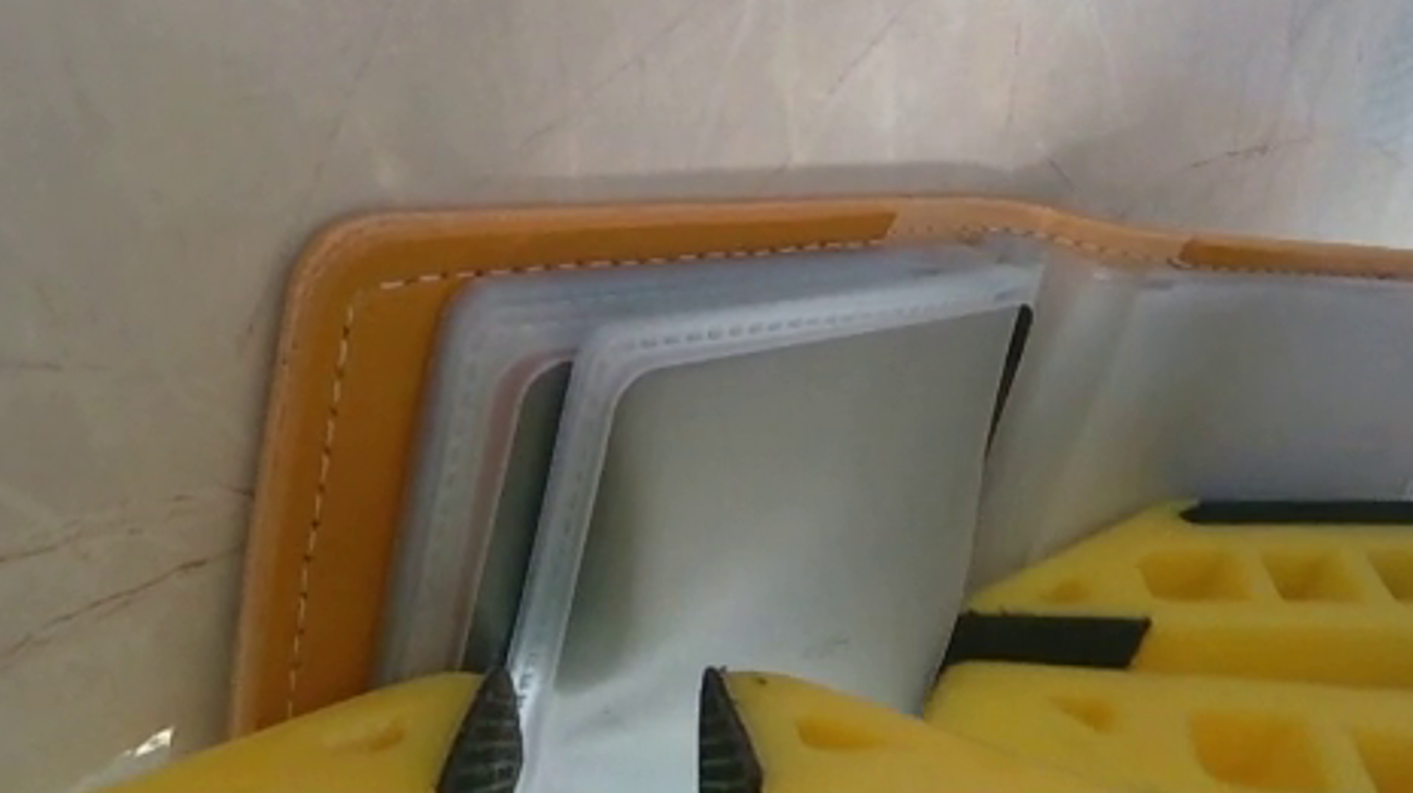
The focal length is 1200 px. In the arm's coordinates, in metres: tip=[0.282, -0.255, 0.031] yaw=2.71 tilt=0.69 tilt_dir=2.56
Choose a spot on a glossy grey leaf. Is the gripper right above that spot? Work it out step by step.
Glossy grey leaf: at (776, 493)
Spot straight below the gripper: (578, 709)
Gap right in the picture ≈ 0.020 m
Gap up in the picture ≈ 0.011 m
Picture right, in the arm's axes = (cos(yaw), sin(yaw)) = (cos(2.71), sin(2.71)) = (-0.908, 0.418)
Picture up, in the arm's axes = (-sin(yaw), cos(yaw)) = (-0.418, -0.908)
Move = gap right · picture right + gap up · picture up = 0.020 · (-0.908, 0.418) + 0.011 · (-0.418, -0.908) = (-0.023, -0.002) m
New position = tip + move = (0.282, -0.255) + (-0.023, -0.002) = (0.259, -0.257) m
Distance to move = √((-0.023)² + (-0.002)²) = 0.023 m
Lined up (within 0.02 m)? 0.023 ≥ 0.02, so no
